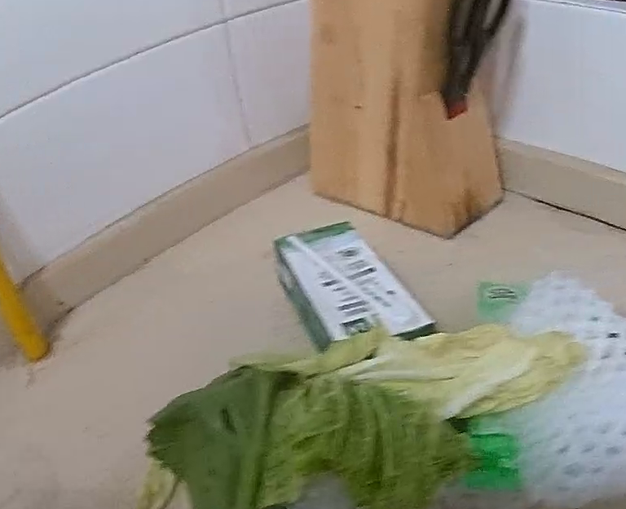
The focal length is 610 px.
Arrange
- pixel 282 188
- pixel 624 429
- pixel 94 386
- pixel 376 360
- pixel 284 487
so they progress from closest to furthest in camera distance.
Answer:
pixel 624 429
pixel 284 487
pixel 376 360
pixel 94 386
pixel 282 188

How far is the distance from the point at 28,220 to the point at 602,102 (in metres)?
0.45

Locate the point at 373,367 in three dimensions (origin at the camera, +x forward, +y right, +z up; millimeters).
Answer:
(243, 24, -46)

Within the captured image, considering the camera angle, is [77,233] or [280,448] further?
[77,233]

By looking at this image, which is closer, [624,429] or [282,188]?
[624,429]

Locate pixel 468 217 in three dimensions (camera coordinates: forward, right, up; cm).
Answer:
(45.9, 11.7, 3.0)

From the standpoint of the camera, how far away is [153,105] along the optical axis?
498 mm

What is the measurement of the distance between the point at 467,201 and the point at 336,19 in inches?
6.69

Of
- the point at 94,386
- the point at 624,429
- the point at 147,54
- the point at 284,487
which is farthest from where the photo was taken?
the point at 147,54

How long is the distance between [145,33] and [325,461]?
1.305 ft

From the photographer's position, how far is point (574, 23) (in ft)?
1.31

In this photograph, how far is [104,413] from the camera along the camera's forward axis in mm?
366

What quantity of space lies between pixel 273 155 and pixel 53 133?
0.21 m

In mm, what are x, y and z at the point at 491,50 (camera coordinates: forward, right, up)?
(466, 136, 171)

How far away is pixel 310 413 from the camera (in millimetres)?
209

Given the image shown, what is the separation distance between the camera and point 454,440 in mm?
184

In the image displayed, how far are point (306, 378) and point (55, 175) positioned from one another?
1.063ft

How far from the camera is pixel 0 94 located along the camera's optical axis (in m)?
0.41

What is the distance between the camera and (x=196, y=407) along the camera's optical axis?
0.773 feet

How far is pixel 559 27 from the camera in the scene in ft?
1.35

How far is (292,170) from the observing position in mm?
592

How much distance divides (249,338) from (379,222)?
156mm

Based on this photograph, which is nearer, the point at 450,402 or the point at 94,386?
the point at 450,402
